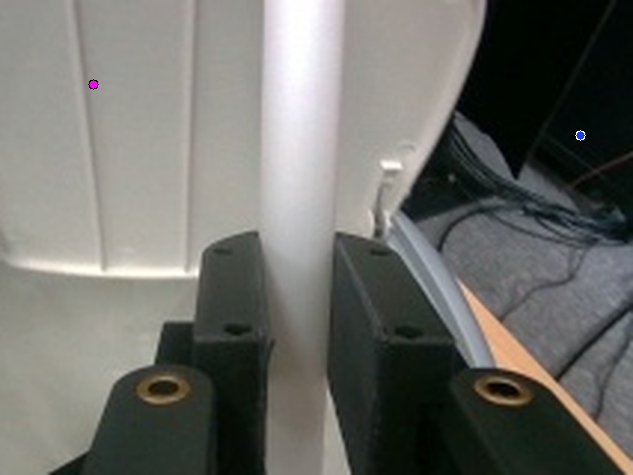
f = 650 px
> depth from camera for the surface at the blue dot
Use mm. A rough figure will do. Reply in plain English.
About 1570 mm.
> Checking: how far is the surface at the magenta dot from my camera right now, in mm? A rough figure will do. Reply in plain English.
Approximately 187 mm.
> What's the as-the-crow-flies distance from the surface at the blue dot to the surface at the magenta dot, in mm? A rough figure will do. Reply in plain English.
Best guess: 1544 mm.
